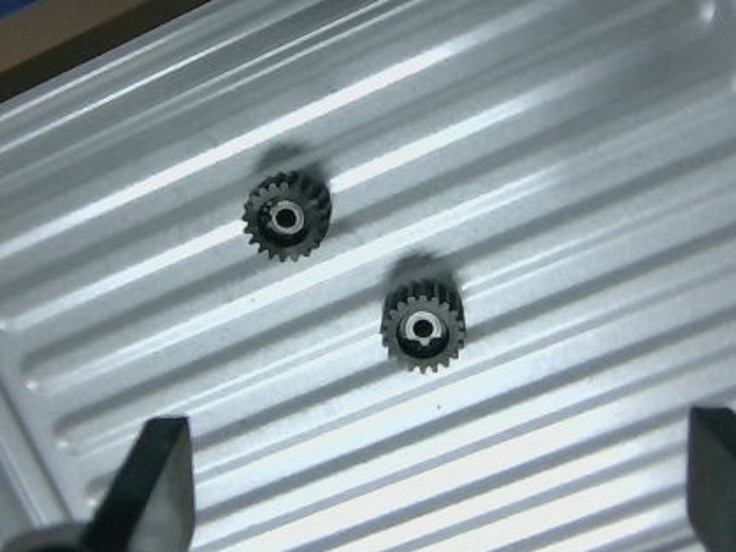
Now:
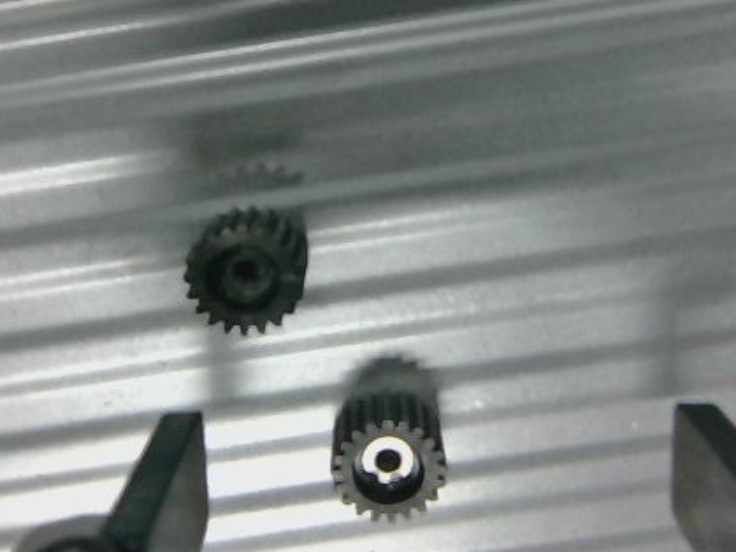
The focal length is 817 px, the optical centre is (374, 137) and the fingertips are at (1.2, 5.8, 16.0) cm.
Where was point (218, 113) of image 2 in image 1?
[241, 114]
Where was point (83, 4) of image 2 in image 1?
[132, 63]
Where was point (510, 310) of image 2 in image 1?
[485, 199]
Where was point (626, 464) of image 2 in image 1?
[608, 295]
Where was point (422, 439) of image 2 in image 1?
[439, 305]
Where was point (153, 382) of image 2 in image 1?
[249, 314]
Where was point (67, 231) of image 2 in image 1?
[162, 222]
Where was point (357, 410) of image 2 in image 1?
[392, 297]
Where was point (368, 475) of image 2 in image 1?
[411, 342]
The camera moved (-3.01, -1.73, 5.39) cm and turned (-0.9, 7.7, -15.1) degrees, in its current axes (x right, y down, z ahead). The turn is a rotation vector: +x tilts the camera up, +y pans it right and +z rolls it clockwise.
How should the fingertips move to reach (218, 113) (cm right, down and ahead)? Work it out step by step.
In image 1: (241, 114)
Lens distortion: small
With the camera's turn undone = (241, 114) rotated by (0.9, -7.7, 15.1) degrees = (139, 51)
Shift in x = 139 - 218 = -79 px
Pixels from centre = 139 - 374 = -235 px
Depth = (focal length · move right - pixels from centre · move ahead) / shift = (817 · (-3.01) - (-235) · 5.39) / (-79) = (-2459.17 - (-1266.65)) / (-79) = -1192.52 / (-79) = 15.1 cm
Right of the camera = (x - centre x) · depth / focal length = (218 - 374) · 15.1 / 817 = -2.9 cm
Down from the camera = (y - centre y) · depth / focal length = (113 - 137) · 15.1 / 817 = -0.4 cm
Offset = (right, down, depth) - fingertips = (-2.9, -0.4, 15.1) - (1.2, 5.8, 16.0) = (-4.1, -6.2, -0.9) cm
Would the fingertips close on that exact spot? no
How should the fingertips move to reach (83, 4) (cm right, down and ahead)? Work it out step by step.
In image 1: (132, 63)
Lens distortion: small
With the camera's turn undone = (132, 63) rotated by (0.9, -7.7, 15.1) degrees = (39, -32)
Shift in x = 39 - 83 = -44 px
Pixels from centre = 39 - 374 = -335 px
Depth = (focal length · move right - pixels from centre · move ahead) / shift = (817 · (-3.01) - (-335) · 5.39) / (-44) = (-2459.17 - (-1805.65)) / (-44) = -653.52 / (-44) = 14.9 cm
Right of the camera = (x - centre x) · depth / focal length = (83 - 374) · 14.9 / 817 = -5.3 cm
Down from the camera = (y - centre y) · depth / focal length = (4 - 137) · 14.9 / 817 = -2.4 cm
Offset = (right, down, depth) - fingertips = (-5.3, -2.4, 14.9) - (1.2, 5.8, 16.0) = (-6.5, -8.2, -1.1) cm
Would the fingertips close on that exact spot? no
